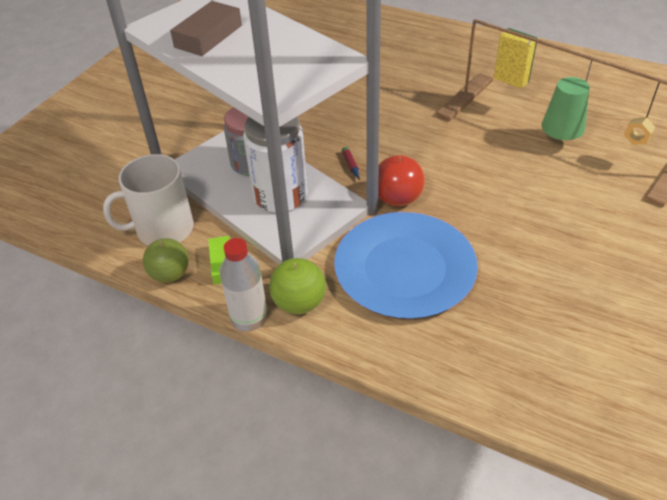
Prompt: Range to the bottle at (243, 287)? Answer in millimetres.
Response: Roughly 905 mm

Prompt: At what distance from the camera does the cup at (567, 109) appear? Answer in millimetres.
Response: Roughly 1148 mm

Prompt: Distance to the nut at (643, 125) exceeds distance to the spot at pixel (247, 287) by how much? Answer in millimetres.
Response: Roughly 206 mm

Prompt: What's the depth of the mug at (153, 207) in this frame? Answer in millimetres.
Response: Roughly 1031 mm

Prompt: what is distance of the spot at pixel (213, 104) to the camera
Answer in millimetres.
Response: Roughly 1354 mm

